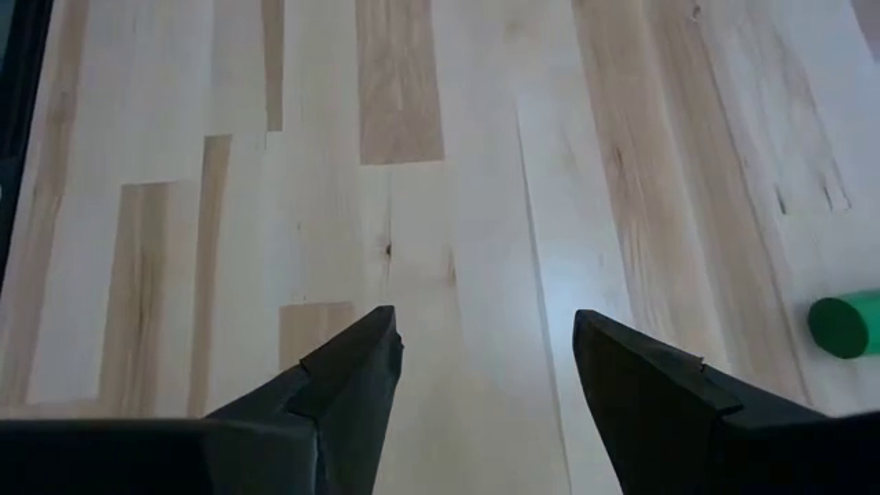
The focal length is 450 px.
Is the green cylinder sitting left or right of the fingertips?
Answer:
right
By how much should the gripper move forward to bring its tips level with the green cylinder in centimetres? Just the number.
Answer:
8.6
